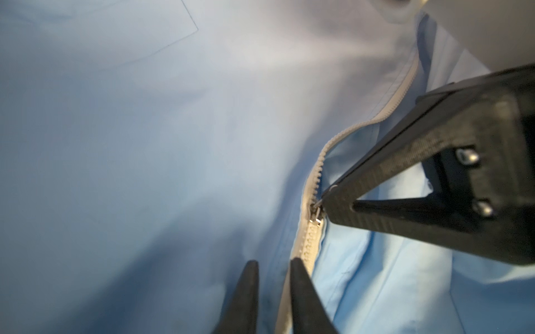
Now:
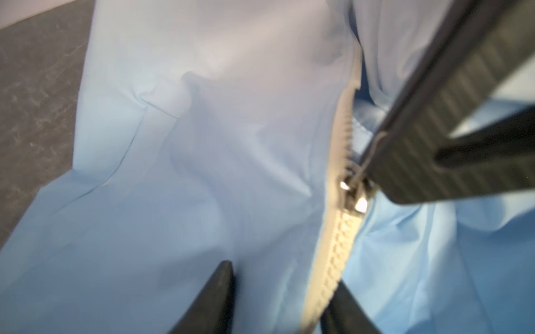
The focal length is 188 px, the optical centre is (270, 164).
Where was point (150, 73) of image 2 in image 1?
out of view
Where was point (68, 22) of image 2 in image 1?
out of view
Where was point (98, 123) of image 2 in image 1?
out of view
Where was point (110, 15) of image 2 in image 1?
out of view
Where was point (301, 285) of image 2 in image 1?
moved
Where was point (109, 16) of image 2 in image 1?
out of view
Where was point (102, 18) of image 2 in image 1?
out of view
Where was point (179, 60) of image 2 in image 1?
out of view
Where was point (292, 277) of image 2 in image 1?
moved
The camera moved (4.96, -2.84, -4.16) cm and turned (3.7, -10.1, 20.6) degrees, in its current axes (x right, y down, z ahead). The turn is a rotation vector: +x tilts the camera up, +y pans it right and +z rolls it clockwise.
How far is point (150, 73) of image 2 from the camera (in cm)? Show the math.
Match in image 1: out of view, so can't triangulate
Depth by eye ≈ 17.5 cm
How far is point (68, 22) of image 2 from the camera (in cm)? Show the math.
Match in image 1: out of view, so can't triangulate
Depth by eye ≈ 28.3 cm
